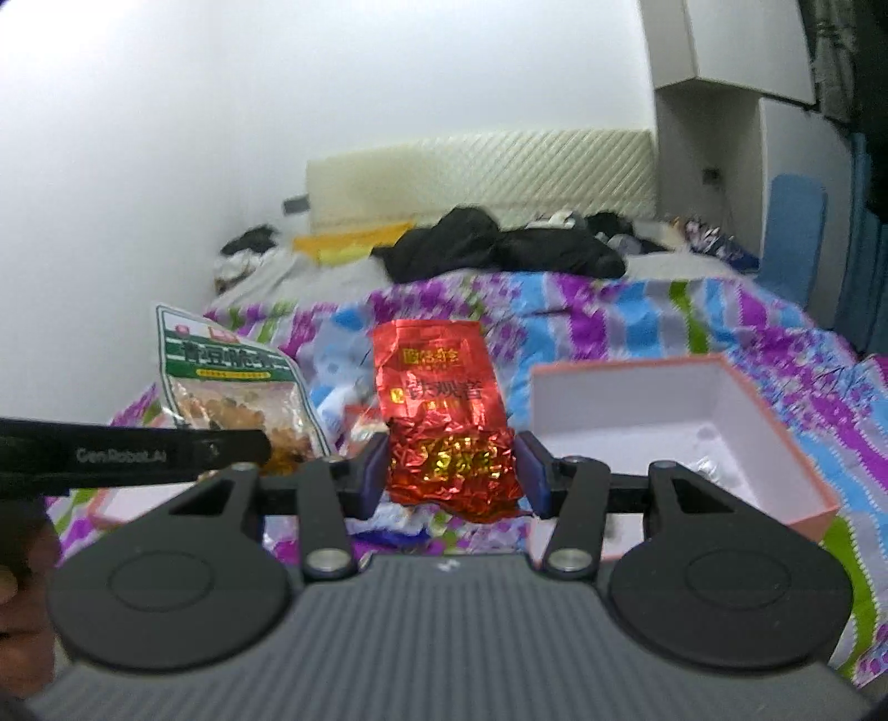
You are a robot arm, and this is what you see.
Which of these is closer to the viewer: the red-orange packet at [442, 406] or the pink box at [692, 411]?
red-orange packet
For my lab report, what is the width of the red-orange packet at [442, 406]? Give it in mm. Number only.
44
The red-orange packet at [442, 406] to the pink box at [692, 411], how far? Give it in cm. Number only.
57.0
